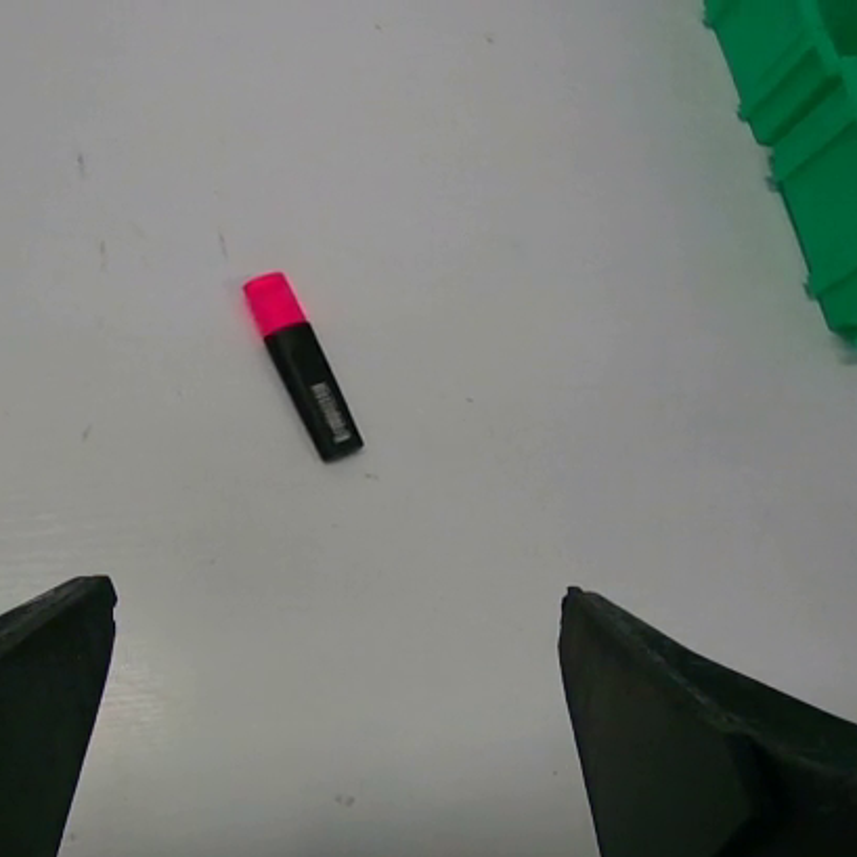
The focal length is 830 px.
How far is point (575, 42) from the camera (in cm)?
58.0
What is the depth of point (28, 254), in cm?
41.7
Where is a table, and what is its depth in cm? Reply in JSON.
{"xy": [9, 252], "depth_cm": 41.4}
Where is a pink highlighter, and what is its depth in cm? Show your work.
Pixel: (302, 394)
Edges: (259, 275), (345, 457)
Apparent size = √((345 - 259)² + (457 - 275)²) = 201 px
Actual size ≈ 10.7 cm
Distance from the camera = focal length × actual size / apparent size = 830 × 10.7 / 201 = 44.2 cm
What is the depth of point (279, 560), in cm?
40.2
